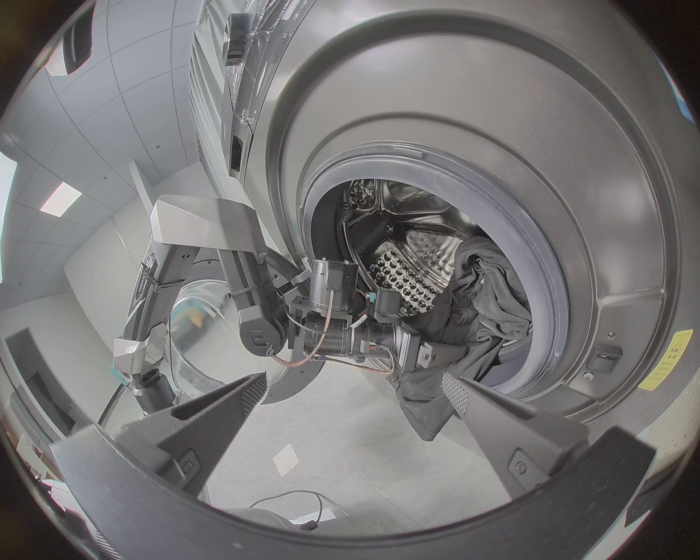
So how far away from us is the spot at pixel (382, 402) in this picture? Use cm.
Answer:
55.2 cm
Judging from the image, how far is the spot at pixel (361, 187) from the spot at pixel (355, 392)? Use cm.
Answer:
67.2 cm
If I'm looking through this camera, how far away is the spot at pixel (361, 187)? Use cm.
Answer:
45.5 cm
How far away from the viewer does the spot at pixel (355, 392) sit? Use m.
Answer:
0.628 m
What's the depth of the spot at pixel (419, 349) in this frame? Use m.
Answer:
0.205 m
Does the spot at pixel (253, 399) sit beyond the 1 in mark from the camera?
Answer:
yep
